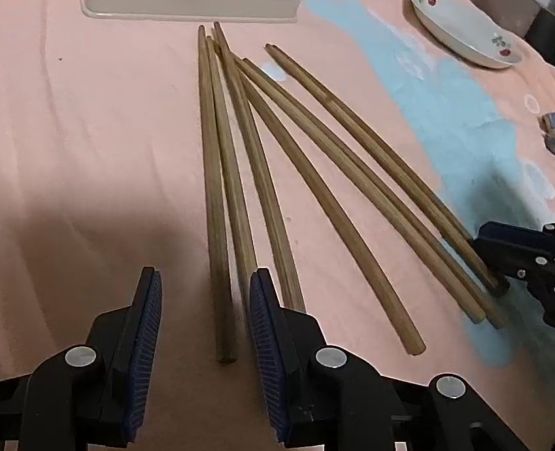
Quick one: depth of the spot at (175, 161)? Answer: 0.191m, roughly.
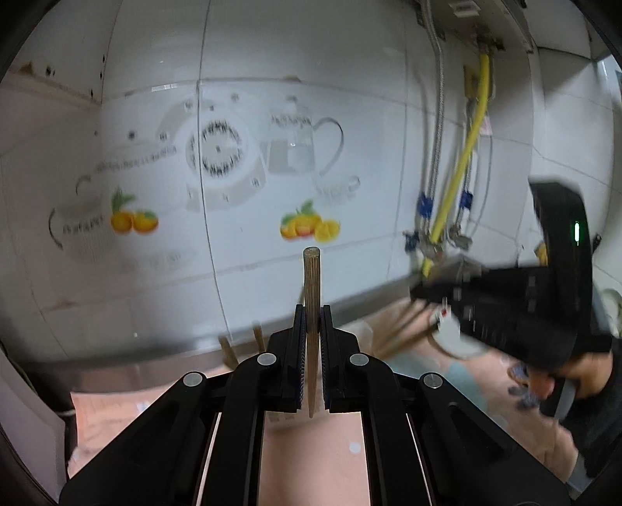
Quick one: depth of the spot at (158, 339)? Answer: 0.298m, roughly.
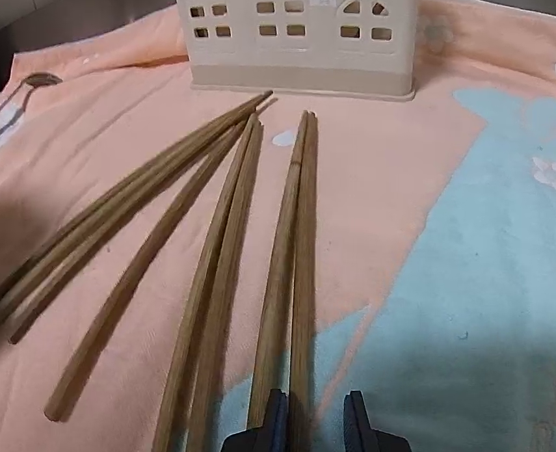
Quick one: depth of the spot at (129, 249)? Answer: 0.190m, roughly.
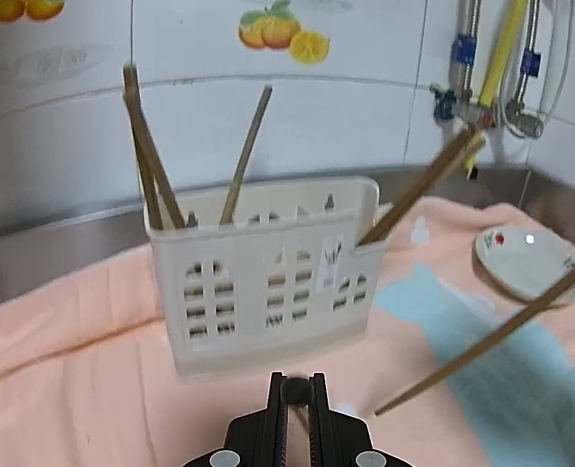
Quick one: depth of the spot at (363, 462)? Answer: 0.071m, roughly.
